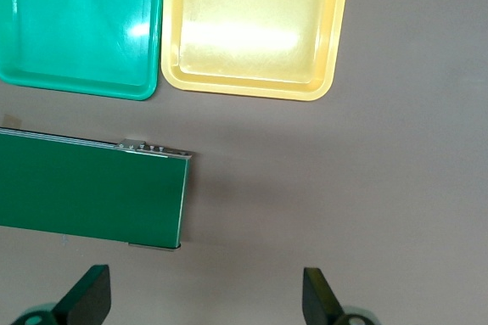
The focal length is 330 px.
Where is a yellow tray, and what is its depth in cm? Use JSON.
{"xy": [255, 19], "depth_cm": 50.9}
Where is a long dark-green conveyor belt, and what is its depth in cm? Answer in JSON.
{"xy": [69, 188], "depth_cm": 50.0}
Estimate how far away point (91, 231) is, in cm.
51.6
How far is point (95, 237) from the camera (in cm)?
51.8
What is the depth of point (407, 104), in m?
0.544
